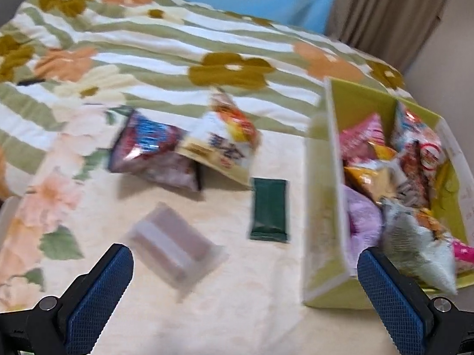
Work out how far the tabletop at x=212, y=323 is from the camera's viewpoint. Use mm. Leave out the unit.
267
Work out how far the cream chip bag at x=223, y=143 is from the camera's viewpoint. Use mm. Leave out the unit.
340
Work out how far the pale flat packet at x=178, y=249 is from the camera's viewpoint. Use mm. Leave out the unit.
278
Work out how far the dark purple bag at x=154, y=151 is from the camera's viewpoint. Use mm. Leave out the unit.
309
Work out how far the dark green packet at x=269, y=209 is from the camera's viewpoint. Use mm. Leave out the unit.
364
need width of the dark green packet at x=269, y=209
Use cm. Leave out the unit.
5.1
